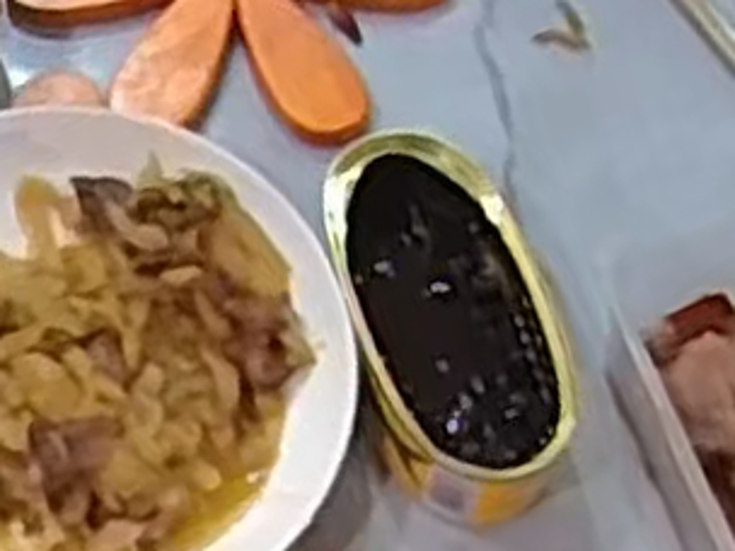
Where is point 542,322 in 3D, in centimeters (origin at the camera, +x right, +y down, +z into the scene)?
(6.3, 1.7, 64.1)

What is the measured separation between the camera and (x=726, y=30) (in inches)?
30.58

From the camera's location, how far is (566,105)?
0.753 m

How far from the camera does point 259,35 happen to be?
726 mm

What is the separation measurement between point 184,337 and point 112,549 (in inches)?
3.32

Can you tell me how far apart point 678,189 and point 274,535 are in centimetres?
25.1

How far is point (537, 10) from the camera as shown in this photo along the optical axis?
76.8cm

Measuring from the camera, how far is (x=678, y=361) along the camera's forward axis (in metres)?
0.669

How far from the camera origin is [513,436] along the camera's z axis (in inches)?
24.90

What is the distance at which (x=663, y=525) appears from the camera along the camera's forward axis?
64.6 cm

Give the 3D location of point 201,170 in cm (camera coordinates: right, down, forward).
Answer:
(-6.3, -4.0, 65.5)

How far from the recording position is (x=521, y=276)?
0.659 meters

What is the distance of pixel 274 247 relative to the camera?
65.0cm

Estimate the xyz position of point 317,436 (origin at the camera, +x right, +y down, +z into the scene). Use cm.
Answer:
(-1.8, 5.6, 60.7)
